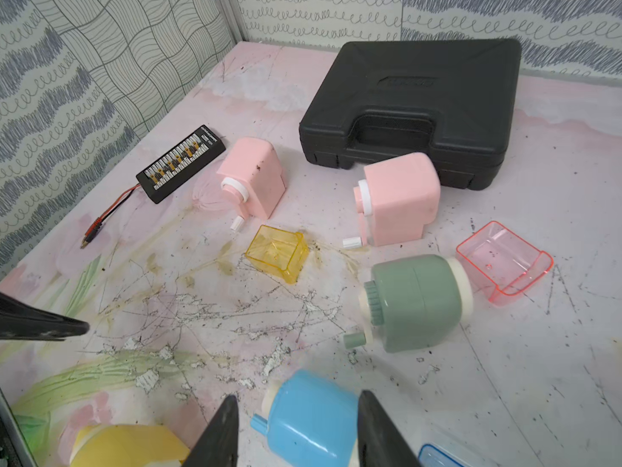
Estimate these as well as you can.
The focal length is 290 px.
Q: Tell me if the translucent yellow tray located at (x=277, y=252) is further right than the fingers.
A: Nope
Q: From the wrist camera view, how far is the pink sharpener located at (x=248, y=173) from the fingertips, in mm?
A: 270
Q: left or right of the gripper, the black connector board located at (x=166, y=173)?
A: left
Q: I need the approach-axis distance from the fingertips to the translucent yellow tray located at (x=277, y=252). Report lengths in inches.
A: 8.9
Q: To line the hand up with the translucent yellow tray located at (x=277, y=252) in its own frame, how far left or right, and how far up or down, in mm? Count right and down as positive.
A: -22, 64
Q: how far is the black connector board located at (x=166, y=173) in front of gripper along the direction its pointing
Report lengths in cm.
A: 39.6
